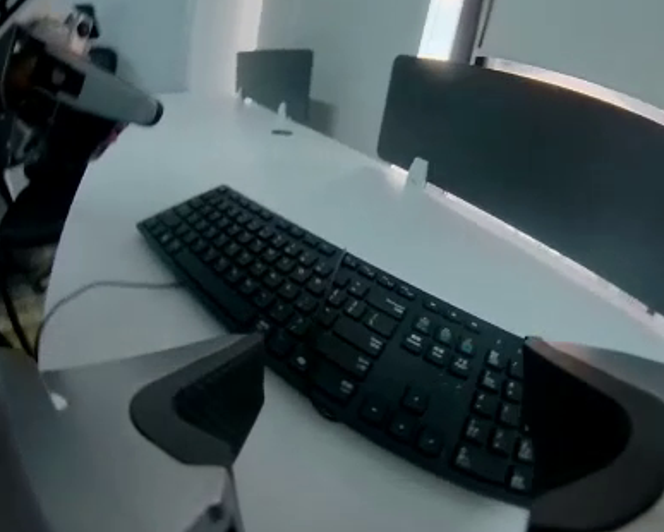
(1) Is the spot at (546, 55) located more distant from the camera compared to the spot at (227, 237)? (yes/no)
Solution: yes
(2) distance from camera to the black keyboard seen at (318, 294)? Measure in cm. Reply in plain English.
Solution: Close to 22.7 cm.
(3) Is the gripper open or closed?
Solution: It is open.
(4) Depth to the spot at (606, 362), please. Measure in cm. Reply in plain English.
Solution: The spot at (606, 362) sits about 4.4 cm away.
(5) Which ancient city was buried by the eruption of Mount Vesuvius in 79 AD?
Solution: The Roman city of Pompeii was buried by that eruption.
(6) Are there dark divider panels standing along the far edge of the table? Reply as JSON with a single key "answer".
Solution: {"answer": "yes"}
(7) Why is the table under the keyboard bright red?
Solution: The table isn't red; it is white.
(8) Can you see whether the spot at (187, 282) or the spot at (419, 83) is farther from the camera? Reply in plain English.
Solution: The spot at (419, 83) is farther.
